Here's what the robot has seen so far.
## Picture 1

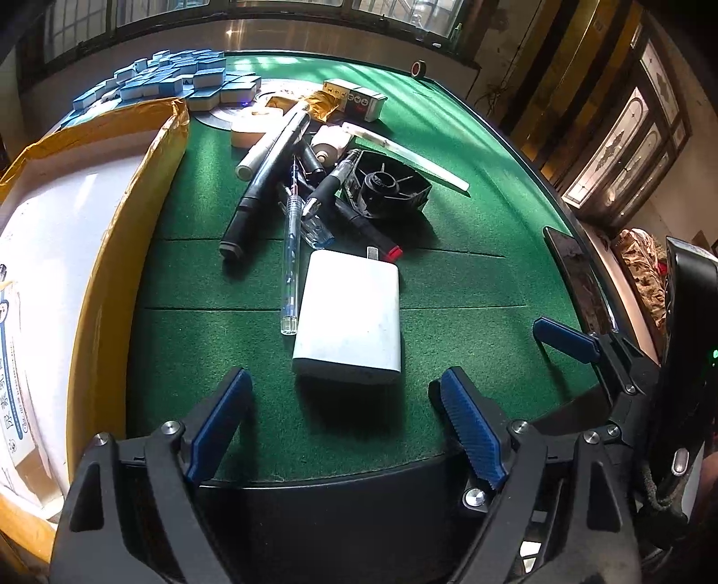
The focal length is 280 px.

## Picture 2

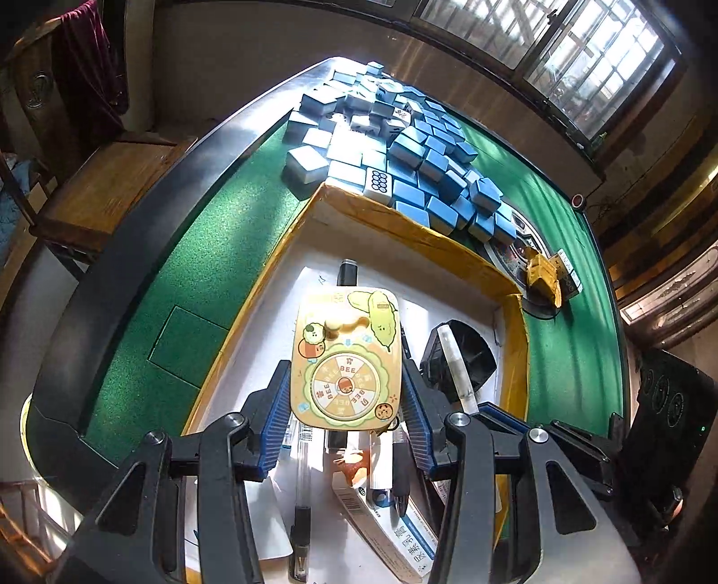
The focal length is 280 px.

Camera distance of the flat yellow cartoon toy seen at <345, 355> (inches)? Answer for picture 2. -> 4.3 in
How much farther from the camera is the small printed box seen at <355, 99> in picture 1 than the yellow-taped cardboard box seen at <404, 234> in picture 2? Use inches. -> 1.6 in
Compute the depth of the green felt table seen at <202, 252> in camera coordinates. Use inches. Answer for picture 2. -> 8.1 in
